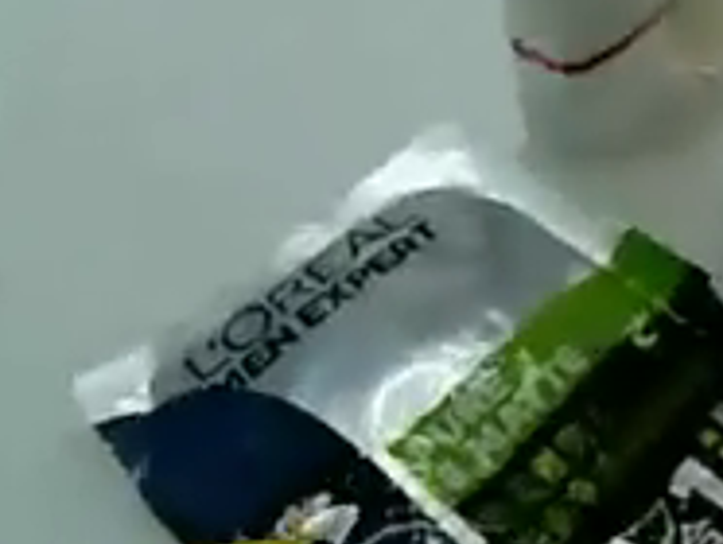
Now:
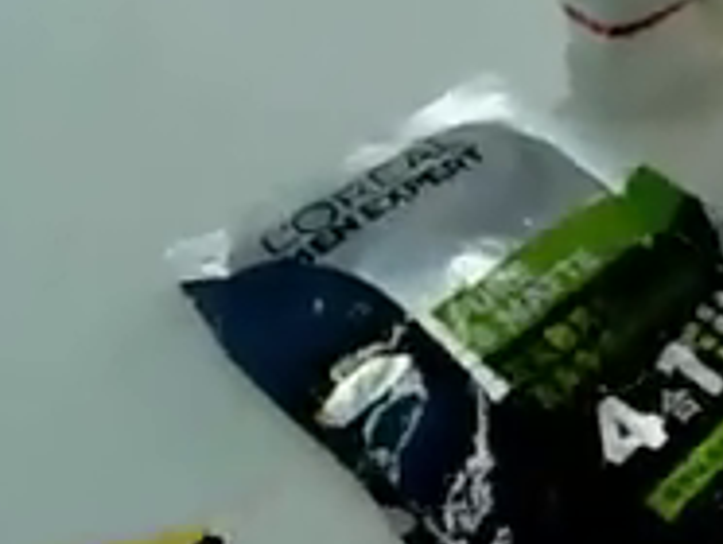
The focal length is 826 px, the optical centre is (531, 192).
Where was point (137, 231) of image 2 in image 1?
[47, 359]
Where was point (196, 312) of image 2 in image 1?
[115, 460]
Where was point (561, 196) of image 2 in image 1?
[535, 278]
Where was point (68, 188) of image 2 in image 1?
out of view
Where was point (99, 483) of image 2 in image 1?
out of view
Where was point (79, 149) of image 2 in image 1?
out of view
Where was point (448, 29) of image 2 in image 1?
[383, 81]
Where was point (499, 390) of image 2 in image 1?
out of view
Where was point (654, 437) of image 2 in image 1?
out of view
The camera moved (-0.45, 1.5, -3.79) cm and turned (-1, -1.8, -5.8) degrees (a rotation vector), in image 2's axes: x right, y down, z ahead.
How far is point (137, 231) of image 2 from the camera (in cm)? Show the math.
Same point in image 1: (47, 359)
Lens distortion: too large to triangulate
Estimated depth ≈ 21.7 cm
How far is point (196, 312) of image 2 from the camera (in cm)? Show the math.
Same point in image 1: (115, 460)
Lens distortion: too large to triangulate
Estimated depth ≈ 19.7 cm
